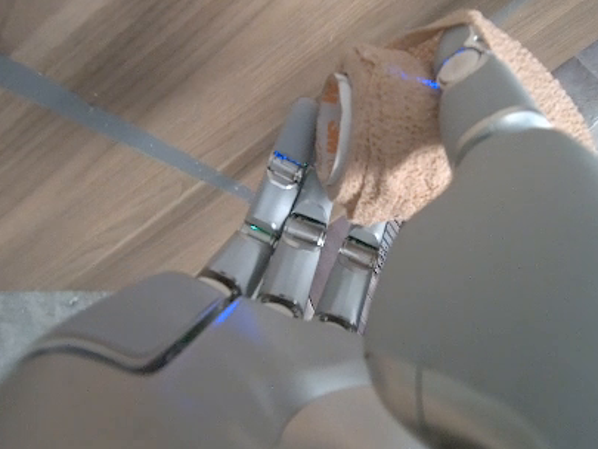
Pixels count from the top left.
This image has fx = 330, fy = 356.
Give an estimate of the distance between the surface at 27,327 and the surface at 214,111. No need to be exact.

29 centimeters

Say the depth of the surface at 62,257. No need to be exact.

38 centimeters

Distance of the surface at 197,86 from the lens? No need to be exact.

27 centimeters

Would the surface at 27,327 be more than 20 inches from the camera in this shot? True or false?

False

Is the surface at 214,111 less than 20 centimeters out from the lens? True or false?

False

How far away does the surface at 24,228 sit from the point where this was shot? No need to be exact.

32 centimeters

